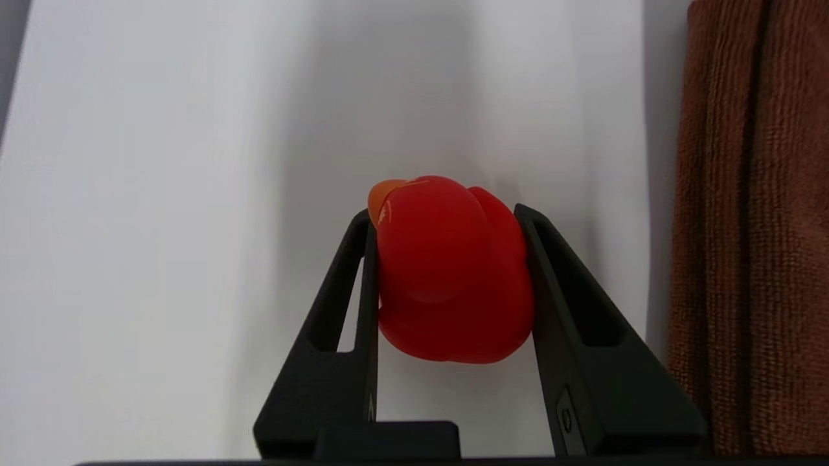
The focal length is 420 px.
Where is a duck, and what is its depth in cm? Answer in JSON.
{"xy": [454, 272], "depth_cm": 9.3}
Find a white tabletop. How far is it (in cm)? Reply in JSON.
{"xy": [162, 226], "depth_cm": 15.4}
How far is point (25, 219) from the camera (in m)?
0.160
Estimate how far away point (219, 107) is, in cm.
16.1
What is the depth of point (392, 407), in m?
0.136
